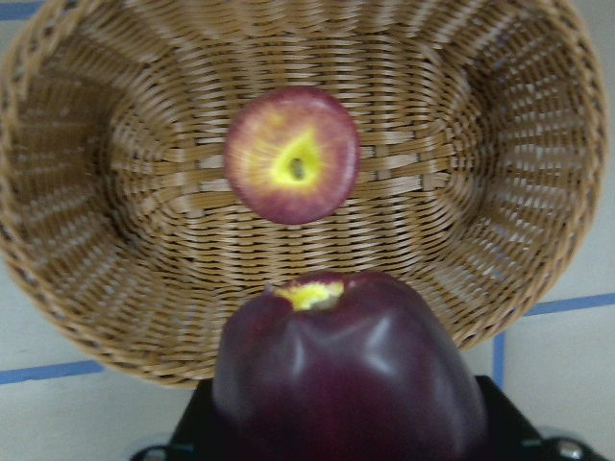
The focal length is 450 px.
Does a 4 inches opening suffice to grasp the red apple seen at (291, 146) across its width?
Answer:
yes
Quick one: depth of the red apple seen at (291, 146)?
Answer:
9.0 inches, roughly.
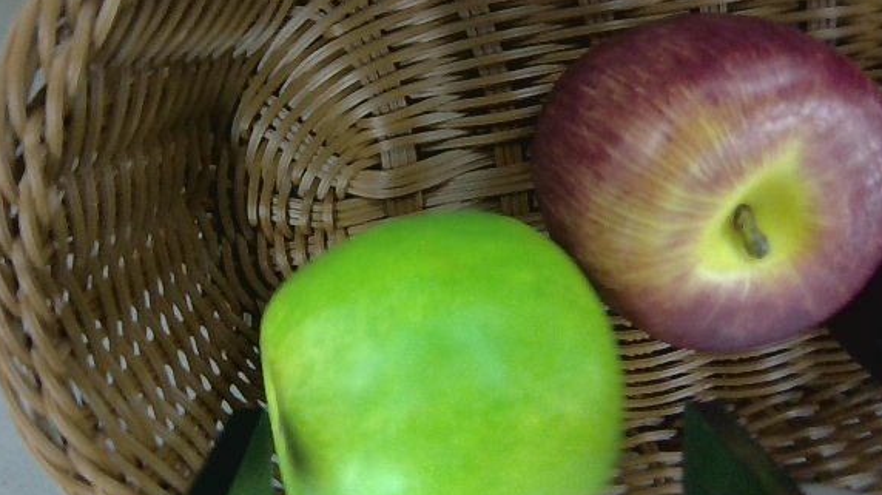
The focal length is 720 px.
Quick one: depth of the red apple seen at (719, 154)?
Answer:
5.7 inches, roughly.
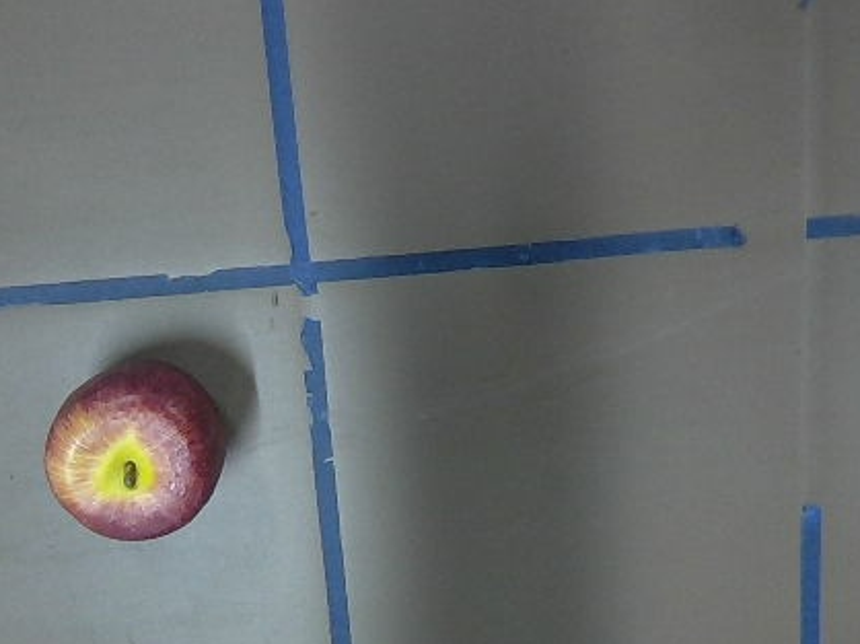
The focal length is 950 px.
Quick one: depth of the red apple seen at (134, 443)?
Answer:
15.5 inches, roughly.
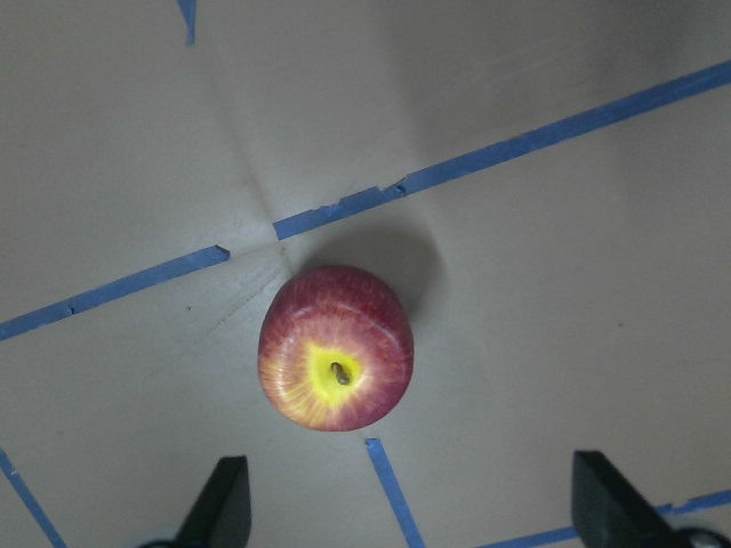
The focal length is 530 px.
Quick one: depth of the red apple seen at (336, 341)?
Answer:
9.1 inches, roughly.
